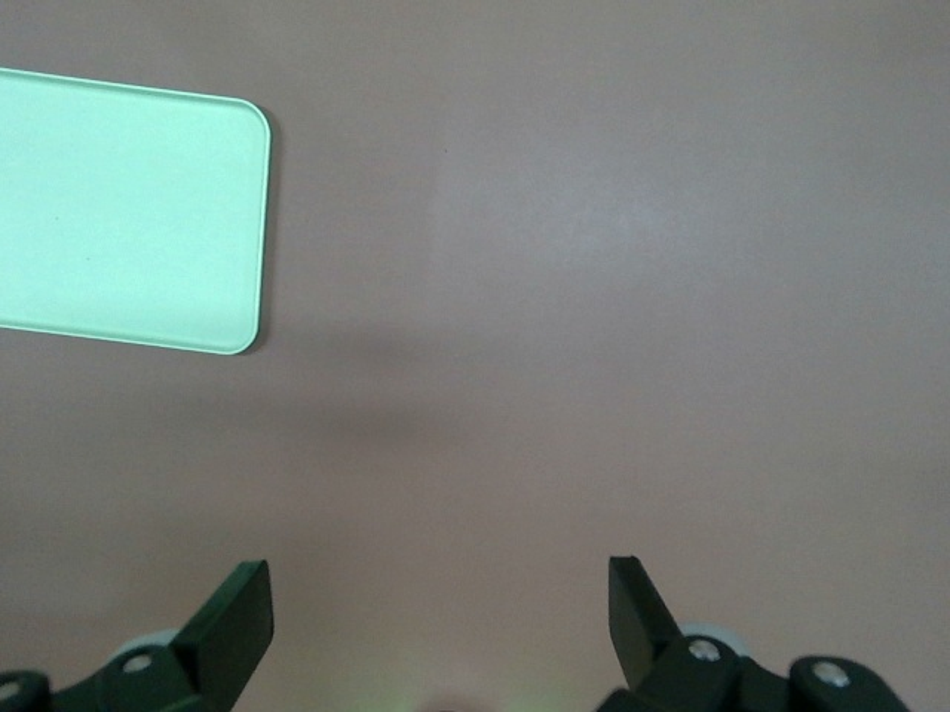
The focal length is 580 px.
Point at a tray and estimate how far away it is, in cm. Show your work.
Location: (134, 186)
Endpoints: (112, 338), (142, 88)
Size in pixels = sqrt((142 - 112)^2 + (338 - 88)^2) = 252 px
Real size ≈ 26.5 cm
Depth = focal length * real size / size in pixels = 580 * 26.5 / 252 = 61.0 cm
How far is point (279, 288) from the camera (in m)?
0.617
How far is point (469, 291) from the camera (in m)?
0.615
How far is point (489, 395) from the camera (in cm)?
63.2
